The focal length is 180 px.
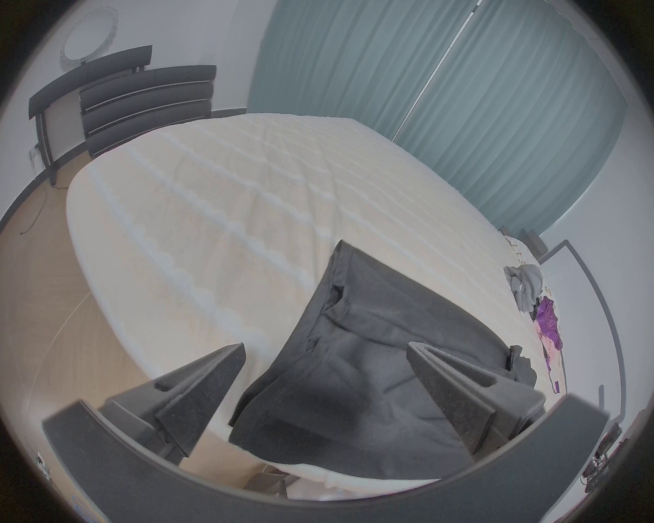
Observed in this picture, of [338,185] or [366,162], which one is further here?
[366,162]

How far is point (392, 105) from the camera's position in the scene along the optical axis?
3.463 ft

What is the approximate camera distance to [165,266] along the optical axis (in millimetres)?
130

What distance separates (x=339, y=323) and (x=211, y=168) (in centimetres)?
28.5

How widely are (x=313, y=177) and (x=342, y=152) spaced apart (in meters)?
0.231

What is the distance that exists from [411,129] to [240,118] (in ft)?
4.434

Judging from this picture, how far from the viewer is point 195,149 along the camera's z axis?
0.237 meters

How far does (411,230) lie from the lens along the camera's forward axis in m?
0.336

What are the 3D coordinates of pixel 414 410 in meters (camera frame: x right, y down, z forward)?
(0.089, 0.151, 0.134)

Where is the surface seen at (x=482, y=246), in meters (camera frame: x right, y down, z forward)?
(0.592, -0.059, 0.532)

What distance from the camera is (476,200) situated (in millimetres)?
1205

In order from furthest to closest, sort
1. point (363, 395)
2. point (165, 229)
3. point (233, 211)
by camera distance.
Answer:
point (233, 211) > point (165, 229) > point (363, 395)

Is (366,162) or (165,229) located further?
(366,162)

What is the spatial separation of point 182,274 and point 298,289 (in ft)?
0.367

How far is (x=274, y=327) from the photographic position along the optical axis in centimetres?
14.4

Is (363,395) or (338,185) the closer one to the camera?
(363,395)

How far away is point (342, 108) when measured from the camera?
4.007 feet

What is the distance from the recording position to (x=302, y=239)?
0.211m

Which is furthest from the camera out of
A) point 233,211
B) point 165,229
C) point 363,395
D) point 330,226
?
point 330,226

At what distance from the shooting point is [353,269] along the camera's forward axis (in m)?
0.195

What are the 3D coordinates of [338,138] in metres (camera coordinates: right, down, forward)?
(0.042, -0.437, 0.546)

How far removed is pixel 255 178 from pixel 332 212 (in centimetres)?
13.1

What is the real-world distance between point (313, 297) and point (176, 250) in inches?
5.71
